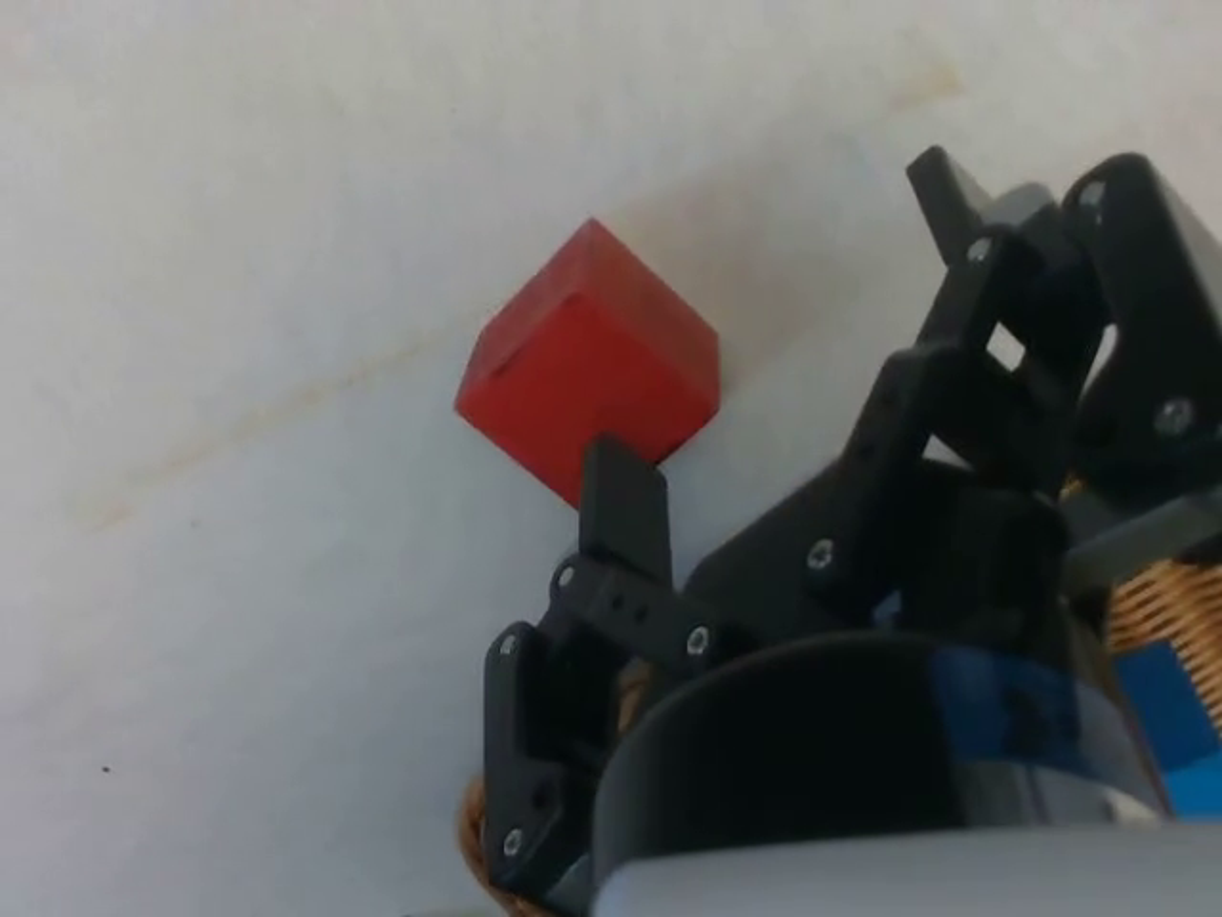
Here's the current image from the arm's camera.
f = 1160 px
For a two-finger grasp, how wide is the red block at 590,363?
Answer: 65 millimeters
Tell me the distance from the viewpoint to the red block at 590,363.
Answer: 284 millimeters
How far does the camera sit from the blue block at 1169,711?
Answer: 336 millimeters
